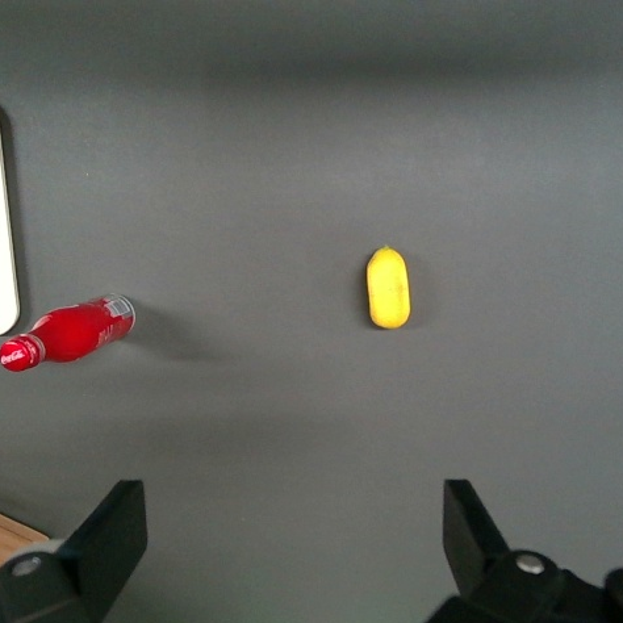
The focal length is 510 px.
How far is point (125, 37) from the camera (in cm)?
53.4
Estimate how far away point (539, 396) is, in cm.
59.7
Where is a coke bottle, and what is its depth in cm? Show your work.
Position in the image: (66, 333)
Endpoints: (60, 309), (73, 360)
Size in the image = sqrt((73 - 60)^2 + (360 - 309)^2) = 53 px
True size ≈ 5.0 cm
Distance from the camera = focal length * true size / size in the image = 510 * 5.0 / 53 = 48.1 cm
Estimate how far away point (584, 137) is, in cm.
54.7
